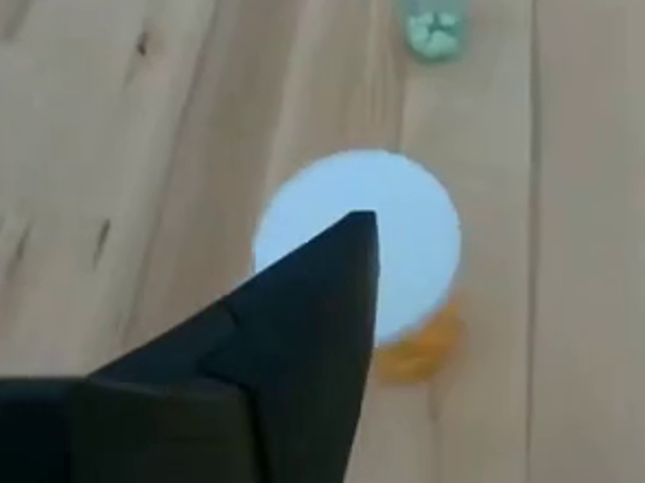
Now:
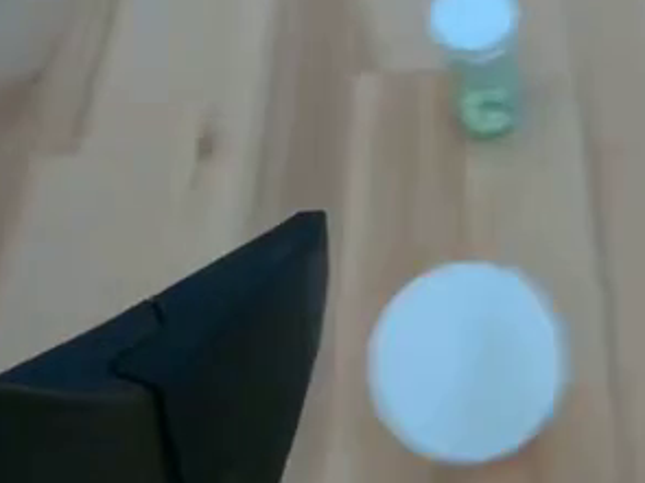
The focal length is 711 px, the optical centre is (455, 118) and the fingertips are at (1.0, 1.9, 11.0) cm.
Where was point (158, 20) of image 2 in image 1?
out of view
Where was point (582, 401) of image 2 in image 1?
[497, 318]
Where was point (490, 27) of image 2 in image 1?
out of view
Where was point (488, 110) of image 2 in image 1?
[436, 32]
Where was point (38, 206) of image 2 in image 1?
out of view
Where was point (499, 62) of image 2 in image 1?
out of view
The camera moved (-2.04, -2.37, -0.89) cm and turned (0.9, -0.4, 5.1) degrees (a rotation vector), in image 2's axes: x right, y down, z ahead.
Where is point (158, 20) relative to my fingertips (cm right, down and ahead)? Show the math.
Same point in image 1: out of view, so can't triangulate
Depth ≈ 31.5 cm
Right of the camera = (x − centre x) × depth ÷ focal length = (158 − 455) × 31.5 ÷ 711 = -13.2 cm
Down from the camera = (y − centre y) × depth ÷ focal length = (20 − 118) × 31.5 ÷ 711 = -4.3 cm
Offset = (right, down, depth) − fingertips = (-13.2, -4.3, 31.5) − (1.0, 1.9, 11.0) = (-14.2, -6.2, 20.5) cm
Would closing now pinch that exact spot? no
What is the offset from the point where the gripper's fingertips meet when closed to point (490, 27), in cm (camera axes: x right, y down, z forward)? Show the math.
Same point in image 1: out of view, so can't triangulate
Depth ≈ 21.7 cm
Right of the camera = (x − centre x) × depth ÷ focal length = (490 − 455) × 21.7 ÷ 711 = 1.1 cm
Down from the camera = (y − centre y) × depth ÷ focal length = (27 − 118) × 21.7 ÷ 711 = -2.8 cm
Offset = (right, down, depth) − fingertips = (1.1, -2.8, 21.7) − (1.0, 1.9, 11.0) = (0.1, -4.7, 10.7) cm
Would closing now pinch that exact spot? no
